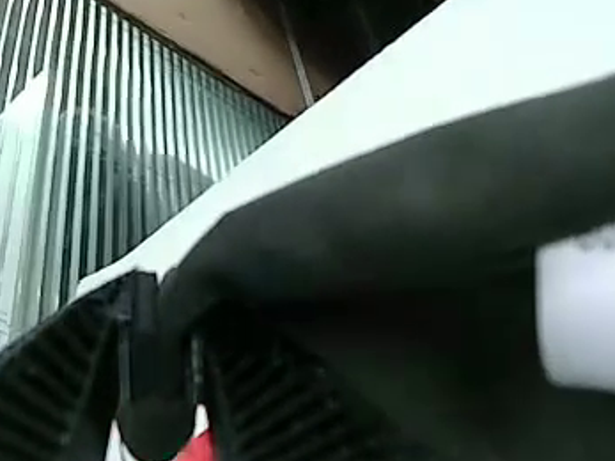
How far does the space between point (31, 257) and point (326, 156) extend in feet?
1.515

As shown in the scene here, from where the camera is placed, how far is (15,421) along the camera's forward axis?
0.308 ft

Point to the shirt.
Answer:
(490, 156)

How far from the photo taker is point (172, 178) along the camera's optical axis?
4.072 ft

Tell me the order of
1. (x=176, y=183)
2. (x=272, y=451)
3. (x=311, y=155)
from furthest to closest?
1. (x=176, y=183)
2. (x=311, y=155)
3. (x=272, y=451)

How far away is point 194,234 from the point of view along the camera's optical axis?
710 mm

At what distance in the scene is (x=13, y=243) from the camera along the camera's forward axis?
911 millimetres

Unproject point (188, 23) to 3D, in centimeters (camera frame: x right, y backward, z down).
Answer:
(-22.9, -152.4, -40.2)

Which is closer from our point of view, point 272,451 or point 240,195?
point 272,451

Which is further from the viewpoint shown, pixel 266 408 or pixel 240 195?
pixel 240 195

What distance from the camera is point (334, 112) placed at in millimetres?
640

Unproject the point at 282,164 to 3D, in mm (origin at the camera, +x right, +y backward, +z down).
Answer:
(-20, -656, -54)

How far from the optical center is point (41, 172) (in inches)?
39.94

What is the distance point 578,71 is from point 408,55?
14.8cm

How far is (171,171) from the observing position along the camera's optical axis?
124.9 cm

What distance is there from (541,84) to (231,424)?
451mm

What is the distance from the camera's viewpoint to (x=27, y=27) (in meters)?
1.157

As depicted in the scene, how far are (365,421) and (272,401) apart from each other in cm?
1.2
